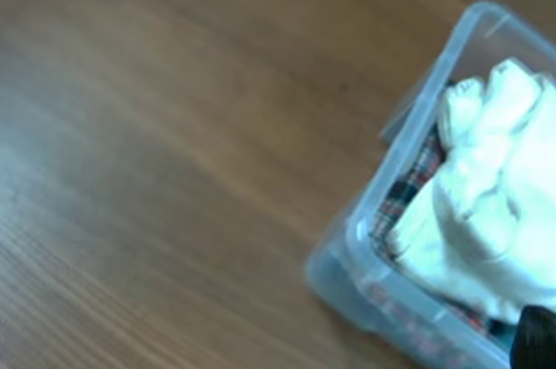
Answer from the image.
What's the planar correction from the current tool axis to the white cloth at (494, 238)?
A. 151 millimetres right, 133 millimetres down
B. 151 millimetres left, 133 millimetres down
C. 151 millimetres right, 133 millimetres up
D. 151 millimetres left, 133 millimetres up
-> A. 151 millimetres right, 133 millimetres down
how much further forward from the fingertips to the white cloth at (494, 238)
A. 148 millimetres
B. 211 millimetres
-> B. 211 millimetres
